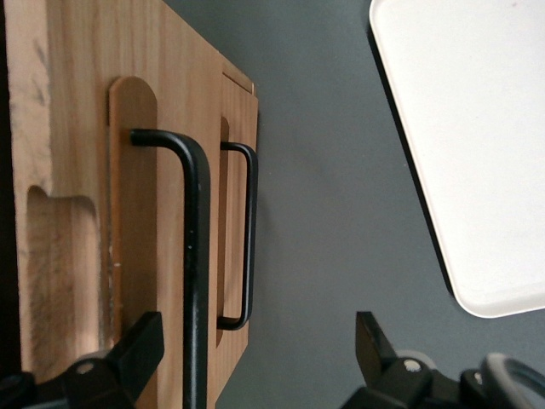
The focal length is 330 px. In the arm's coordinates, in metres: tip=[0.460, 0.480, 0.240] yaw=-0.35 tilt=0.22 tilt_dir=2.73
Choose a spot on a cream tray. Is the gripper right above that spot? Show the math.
Cream tray: pixel (477, 153)
Going straight down, the gripper lands at: (314, 224)
Offset right in the picture ~ 0.178 m
Offset up in the picture ~ 0.082 m
Picture right, in the arm's axes = (cos(yaw), sin(yaw)) = (cos(-0.35), sin(-0.35)) = (0.939, -0.343)
Picture up, in the arm's axes = (-sin(yaw), cos(yaw)) = (0.343, 0.939)
Move = offset right * picture right + offset up * picture up = 0.178 * (0.939, -0.343) + 0.082 * (0.343, 0.939) = (0.195, 0.016) m
New position = tip + move = (0.460, 0.480) + (0.195, 0.016) = (0.655, 0.496) m
Length of the move = sqrt(0.195**2 + 0.016**2) = 0.196 m
Lined up (within 0.02 m)? 0.196 >= 0.02, so no
